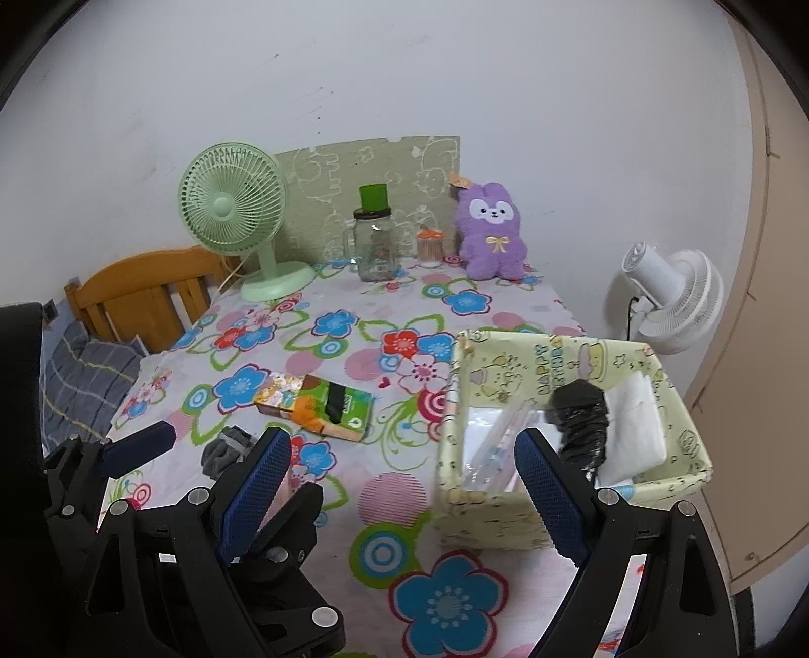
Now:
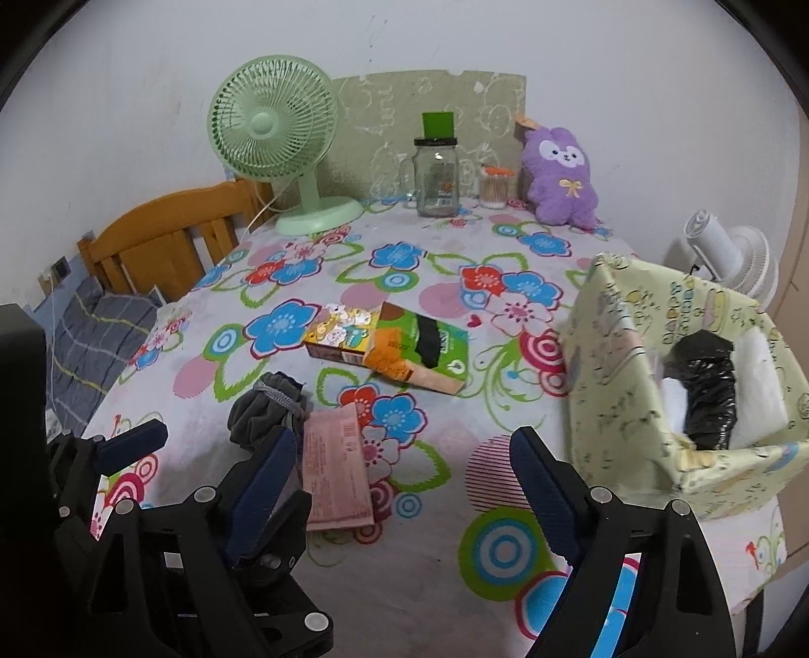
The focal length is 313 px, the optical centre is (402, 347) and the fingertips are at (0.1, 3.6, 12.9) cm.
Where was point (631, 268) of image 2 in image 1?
[491, 339]
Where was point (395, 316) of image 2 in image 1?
[312, 385]
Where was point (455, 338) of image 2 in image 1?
[357, 400]
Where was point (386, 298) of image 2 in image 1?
[318, 366]
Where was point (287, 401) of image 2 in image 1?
[240, 447]
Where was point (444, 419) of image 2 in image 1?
[348, 460]
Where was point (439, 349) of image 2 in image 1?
[342, 410]
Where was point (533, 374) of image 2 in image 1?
[423, 425]
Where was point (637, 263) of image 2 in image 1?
[497, 335]
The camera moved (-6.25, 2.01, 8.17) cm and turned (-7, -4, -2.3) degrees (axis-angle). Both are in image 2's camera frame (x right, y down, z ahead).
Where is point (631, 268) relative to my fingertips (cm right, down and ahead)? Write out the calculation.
Same point in image 1: (491, 339)
Lens distortion: too large to triangulate
Depth by eye ≈ 16.5 cm
Right of the camera ≈ 15.6 cm
Down from the camera ≈ -5.4 cm
From the fingertips = (right, down, depth) − fingertips = (15.6, -5.4, 16.5) − (0.1, 3.6, 12.9) = (15.5, -9.0, 3.6) cm
Would closing now pinch that exact spot? no
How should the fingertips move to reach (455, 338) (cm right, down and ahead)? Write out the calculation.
Same point in image 1: (357, 400)
Lens distortion: small
With the camera's turn undone = (357, 400) rotated by (7, 4, 2.3) degrees = (378, 360)
Shift in x = 378 − 455 = -77 px
Pixels from centre = 378 − 402 = -24 px
Depth = (focal length × move right − pixels from centre × move ahead) ÷ shift = (313 × (-6.25) − (-24) × 8.17) ÷ (-77) = (-1956.25 − (-196.08)) ÷ (-77) = -1760.17 ÷ (-77) = 22.9 cm
Right of the camera = (x − centre x) × depth ÷ focal length = (455 − 402) × 22.9 ÷ 313 = 3.9 cm
Down from the camera = (y − centre y) × depth ÷ focal length = (338 − 347) × 22.9 ÷ 313 = -0.7 cm
From the fingertips = (right, down, depth) − fingertips = (3.9, -0.7, 22.9) − (0.1, 3.6, 12.9) = (3.8, -4.3, 10.0) cm
Would closing now pinch that exact spot? no
